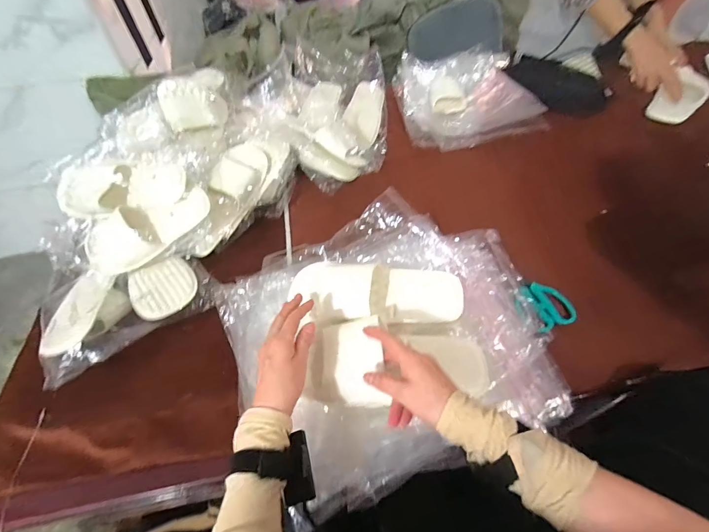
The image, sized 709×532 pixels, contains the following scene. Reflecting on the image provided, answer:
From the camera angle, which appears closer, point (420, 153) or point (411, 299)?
point (411, 299)

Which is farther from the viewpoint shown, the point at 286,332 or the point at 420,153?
the point at 420,153

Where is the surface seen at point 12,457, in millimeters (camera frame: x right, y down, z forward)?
(-477, 266, 483)

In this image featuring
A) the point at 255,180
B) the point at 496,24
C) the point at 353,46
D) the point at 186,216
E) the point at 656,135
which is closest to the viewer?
the point at 186,216

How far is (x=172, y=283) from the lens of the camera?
1.915 ft

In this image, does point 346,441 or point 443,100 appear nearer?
point 346,441

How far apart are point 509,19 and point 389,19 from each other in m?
0.897

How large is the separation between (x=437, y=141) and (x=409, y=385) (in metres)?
0.690

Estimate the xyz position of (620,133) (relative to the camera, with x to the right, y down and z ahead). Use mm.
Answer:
(671, -336, 854)

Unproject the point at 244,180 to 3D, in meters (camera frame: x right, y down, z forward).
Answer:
(-0.218, -0.171, 0.678)

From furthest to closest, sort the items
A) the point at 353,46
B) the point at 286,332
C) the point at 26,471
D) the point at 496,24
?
the point at 353,46 → the point at 496,24 → the point at 26,471 → the point at 286,332

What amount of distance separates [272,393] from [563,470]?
285 mm

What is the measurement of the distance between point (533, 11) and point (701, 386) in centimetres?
109.0

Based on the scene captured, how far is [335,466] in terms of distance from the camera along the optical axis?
1.391ft

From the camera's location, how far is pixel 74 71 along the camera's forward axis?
1.189m

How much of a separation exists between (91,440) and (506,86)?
1.135 m

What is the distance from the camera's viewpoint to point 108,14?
1145mm

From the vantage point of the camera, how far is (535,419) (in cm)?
47.0

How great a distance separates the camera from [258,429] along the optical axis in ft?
1.140

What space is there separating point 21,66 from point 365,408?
1.789 m

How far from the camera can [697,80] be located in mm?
946

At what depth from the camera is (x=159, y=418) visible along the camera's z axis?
1.588 feet

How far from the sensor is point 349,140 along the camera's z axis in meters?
0.765
